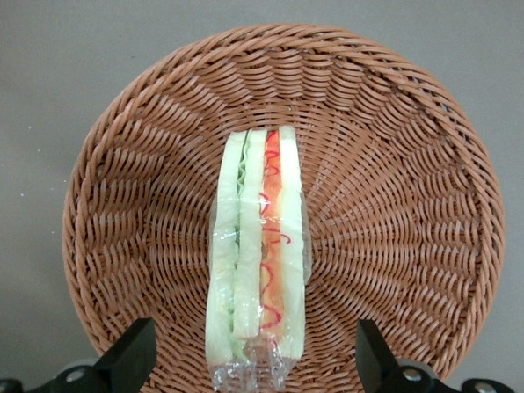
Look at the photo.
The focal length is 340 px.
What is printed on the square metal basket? The basket is round and woven, with no print.
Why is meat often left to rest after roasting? Resting lets the juices settle so the meat stays moist when it is cut.
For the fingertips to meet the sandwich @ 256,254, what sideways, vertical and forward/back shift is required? From the current fingertip position, the sandwich @ 256,254 is reached by moving 0.2 cm to the left, 2.9 cm up and 2.0 cm forward.
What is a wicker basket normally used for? It is used for holding, storing or carrying things.
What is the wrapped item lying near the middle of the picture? A sandwich in clear plastic
